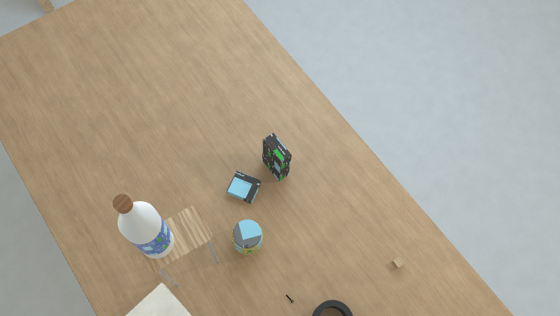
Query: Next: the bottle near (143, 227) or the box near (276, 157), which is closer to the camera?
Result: bottle
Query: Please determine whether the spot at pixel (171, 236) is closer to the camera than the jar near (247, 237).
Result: yes
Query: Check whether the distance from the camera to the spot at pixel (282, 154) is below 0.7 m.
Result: no
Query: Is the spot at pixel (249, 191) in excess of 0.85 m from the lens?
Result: yes
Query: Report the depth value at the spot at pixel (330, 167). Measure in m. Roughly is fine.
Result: 1.5
